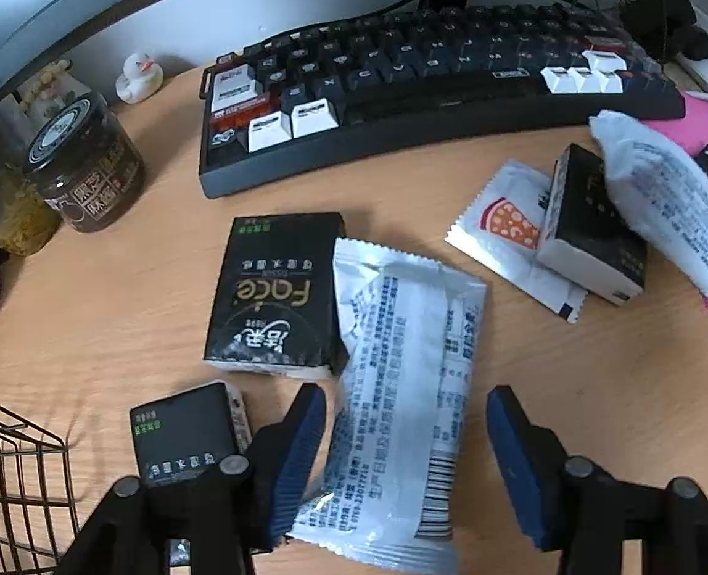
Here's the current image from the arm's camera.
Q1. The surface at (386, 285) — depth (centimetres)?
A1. 12.5 centimetres.

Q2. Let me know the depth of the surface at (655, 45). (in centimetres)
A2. 20.4 centimetres.

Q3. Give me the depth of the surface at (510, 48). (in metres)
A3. 0.178 metres.

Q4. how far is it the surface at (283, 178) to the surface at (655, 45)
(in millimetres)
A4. 340 millimetres.

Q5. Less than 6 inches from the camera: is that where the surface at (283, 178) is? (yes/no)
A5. No.

